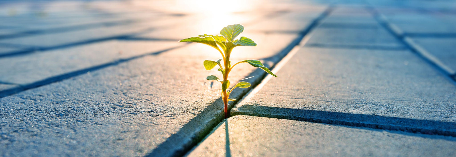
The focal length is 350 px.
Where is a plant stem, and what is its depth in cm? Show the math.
Pixel: (224, 79)
Edges: (225, 117), (228, 49)
Size in pixels = √((228 − 225)² + (117 − 49)²) = 68 px
Real size ≈ 4.7 cm
Distance = focal length × real size ÷ size in pixels = 350 × 4.7 ÷ 68 = 24.2 cm
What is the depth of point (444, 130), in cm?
23.0
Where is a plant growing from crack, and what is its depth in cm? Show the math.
Pixel: (225, 53)
Edges: (221, 30), (227, 117)
Size in pixels = √((227 − 221)² + (117 − 30)²) = 87 px
Real size ≈ 5.7 cm
Distance = focal length × real size ÷ size in pixels = 350 × 5.7 ÷ 87 = 22.9 cm
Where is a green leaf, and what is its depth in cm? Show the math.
Pixel: (202, 40)
Edges: (179, 40), (216, 43)
Size in pixels = √((216 − 179)² + (43 − 40)²) = 37 px
Real size ≈ 2.3 cm
Distance = focal length × real size ÷ size in pixels = 350 × 2.3 ÷ 37 = 21.8 cm
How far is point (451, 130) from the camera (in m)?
0.229
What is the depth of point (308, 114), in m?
0.255
